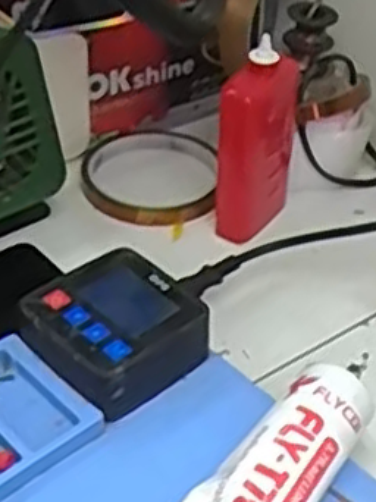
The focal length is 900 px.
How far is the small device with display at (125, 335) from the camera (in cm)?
43.3
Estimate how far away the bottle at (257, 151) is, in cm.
52.0
